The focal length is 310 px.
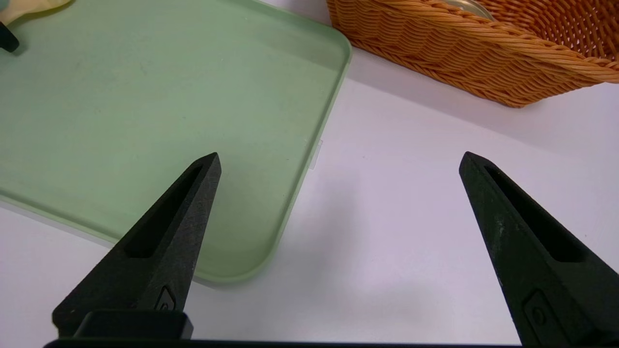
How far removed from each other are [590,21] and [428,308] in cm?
33.1

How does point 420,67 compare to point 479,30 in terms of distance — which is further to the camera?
point 420,67

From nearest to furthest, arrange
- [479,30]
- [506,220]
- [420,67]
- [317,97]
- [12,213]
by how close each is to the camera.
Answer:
1. [506,220]
2. [12,213]
3. [479,30]
4. [317,97]
5. [420,67]

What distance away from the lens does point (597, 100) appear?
14.03 inches

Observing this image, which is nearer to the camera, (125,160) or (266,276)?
(266,276)

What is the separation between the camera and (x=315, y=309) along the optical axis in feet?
0.70

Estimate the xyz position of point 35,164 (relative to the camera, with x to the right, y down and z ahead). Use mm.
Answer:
(-203, -9, 229)

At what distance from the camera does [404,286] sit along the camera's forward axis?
0.23 m

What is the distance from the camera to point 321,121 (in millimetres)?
284

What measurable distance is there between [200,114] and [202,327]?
16.7 cm

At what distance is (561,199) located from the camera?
0.938 feet

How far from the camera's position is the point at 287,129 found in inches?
10.82

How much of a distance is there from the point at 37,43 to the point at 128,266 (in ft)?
1.06

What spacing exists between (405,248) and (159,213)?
0.20 meters

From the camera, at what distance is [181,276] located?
0.08 meters

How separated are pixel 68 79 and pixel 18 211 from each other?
11.8 centimetres

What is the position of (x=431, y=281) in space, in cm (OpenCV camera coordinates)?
(8.9, 7.9, 23.4)

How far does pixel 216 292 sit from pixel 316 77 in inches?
8.31

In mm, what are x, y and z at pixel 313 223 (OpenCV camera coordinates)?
(1, 36, 241)

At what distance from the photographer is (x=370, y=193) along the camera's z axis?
260 mm

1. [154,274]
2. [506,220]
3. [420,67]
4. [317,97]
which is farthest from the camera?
[420,67]

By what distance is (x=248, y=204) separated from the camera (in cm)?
23.9

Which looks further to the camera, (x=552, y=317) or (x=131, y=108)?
(x=131, y=108)
